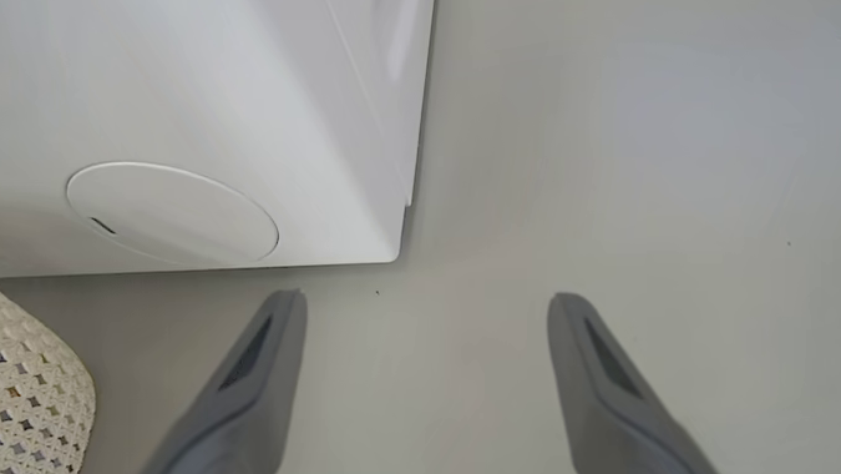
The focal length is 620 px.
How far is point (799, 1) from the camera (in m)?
0.389
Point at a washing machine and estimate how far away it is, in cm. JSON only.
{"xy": [47, 10], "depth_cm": 19.8}
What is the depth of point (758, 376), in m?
0.282
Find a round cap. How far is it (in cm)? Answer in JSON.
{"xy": [170, 212], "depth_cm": 30.9}
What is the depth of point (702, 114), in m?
0.364
